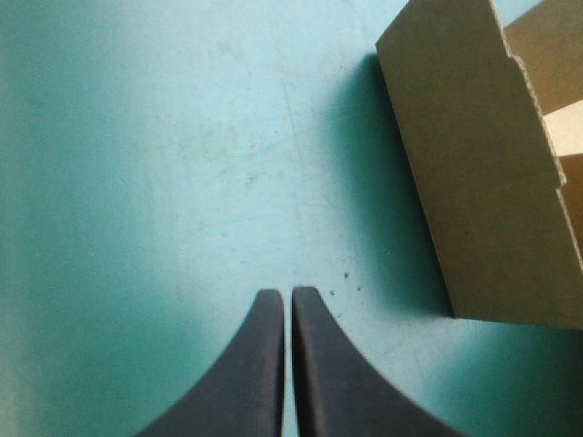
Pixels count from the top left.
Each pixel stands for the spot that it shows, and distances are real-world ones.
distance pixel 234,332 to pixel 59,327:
8.6 cm.
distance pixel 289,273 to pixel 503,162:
12.6 cm.
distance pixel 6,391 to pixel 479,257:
24.4 cm.
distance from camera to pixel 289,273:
27.7 cm.
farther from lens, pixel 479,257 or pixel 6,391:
Pixel 479,257.
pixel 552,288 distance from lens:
22.1 cm.
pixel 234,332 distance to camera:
26.2 cm.
